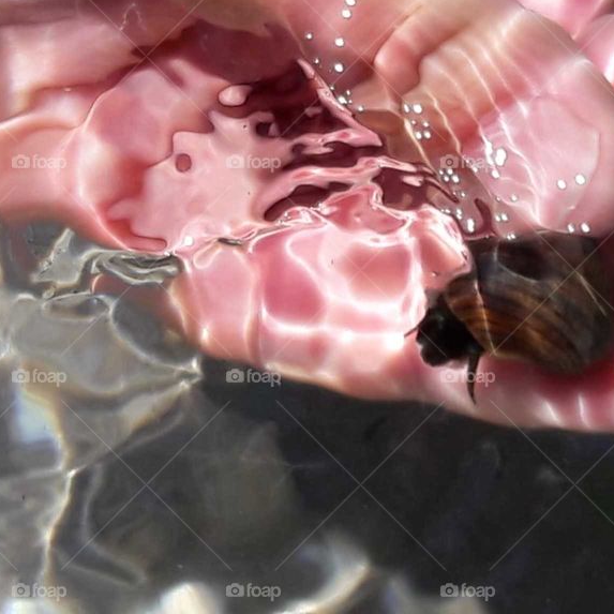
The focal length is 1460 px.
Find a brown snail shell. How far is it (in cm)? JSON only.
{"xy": [522, 307], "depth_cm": 19.6}
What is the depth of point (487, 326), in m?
0.200
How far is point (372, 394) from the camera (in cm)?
22.5
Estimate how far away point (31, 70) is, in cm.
23.3
